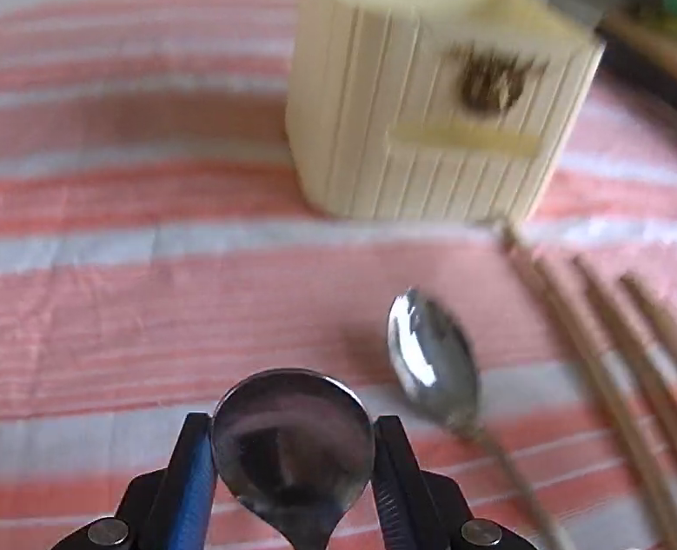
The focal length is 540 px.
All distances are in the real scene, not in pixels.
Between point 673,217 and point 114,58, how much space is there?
501mm

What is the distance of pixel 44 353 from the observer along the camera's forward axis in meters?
0.204

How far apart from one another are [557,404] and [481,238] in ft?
0.378

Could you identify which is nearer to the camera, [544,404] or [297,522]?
[297,522]

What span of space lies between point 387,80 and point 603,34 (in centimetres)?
59.6

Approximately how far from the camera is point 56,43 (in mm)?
434

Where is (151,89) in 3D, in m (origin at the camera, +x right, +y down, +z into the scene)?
(-0.142, -0.145, 0.380)

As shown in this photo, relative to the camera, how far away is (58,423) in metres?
0.183

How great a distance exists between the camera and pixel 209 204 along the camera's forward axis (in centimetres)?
29.0

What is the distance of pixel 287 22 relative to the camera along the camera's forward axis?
54.0 centimetres

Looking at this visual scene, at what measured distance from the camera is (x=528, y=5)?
321 millimetres

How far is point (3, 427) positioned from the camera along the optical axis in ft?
0.574

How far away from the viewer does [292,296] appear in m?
0.254

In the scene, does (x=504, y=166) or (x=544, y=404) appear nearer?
(x=544, y=404)

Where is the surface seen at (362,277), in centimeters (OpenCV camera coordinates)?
(1.2, 0.1, 27.2)

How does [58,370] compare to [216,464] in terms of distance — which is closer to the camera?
[216,464]

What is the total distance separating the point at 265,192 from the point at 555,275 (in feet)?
0.586
